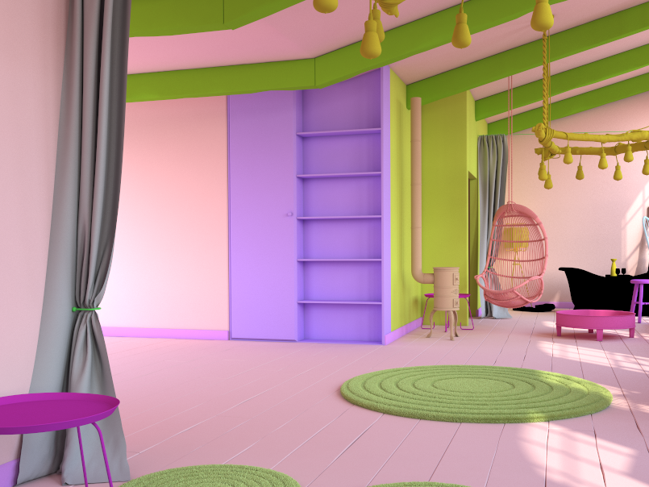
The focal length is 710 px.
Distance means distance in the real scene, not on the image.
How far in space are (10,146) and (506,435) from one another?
2904 millimetres

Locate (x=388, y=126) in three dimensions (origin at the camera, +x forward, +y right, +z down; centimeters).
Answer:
(793, 70, -129)

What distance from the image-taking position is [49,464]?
3.29 meters

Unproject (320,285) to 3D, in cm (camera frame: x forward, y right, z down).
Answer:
(817, -5, 49)

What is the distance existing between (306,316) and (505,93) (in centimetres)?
473

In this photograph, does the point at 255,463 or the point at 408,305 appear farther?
the point at 408,305

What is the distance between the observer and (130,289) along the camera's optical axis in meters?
8.68

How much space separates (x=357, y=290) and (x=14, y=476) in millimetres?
5196

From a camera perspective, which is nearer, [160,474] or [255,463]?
[160,474]

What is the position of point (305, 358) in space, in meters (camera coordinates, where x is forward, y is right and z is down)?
(6.82, -0.18, 1.10)

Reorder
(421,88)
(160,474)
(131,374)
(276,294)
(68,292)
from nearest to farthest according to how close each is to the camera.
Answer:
(160,474) < (68,292) < (131,374) < (276,294) < (421,88)

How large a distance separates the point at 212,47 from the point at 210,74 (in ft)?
2.34

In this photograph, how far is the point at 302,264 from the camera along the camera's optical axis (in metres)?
8.20

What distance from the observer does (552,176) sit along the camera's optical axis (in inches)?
487

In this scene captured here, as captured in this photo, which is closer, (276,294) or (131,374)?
(131,374)

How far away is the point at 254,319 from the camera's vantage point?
8.15 meters

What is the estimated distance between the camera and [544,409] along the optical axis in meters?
4.32

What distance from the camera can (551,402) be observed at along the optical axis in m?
4.50

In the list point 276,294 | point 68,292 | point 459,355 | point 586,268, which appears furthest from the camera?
point 586,268

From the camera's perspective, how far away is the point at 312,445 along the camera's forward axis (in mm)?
3766

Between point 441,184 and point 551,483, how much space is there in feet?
22.6

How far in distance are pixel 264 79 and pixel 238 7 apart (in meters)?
2.13

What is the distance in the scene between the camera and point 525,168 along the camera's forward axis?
492 inches
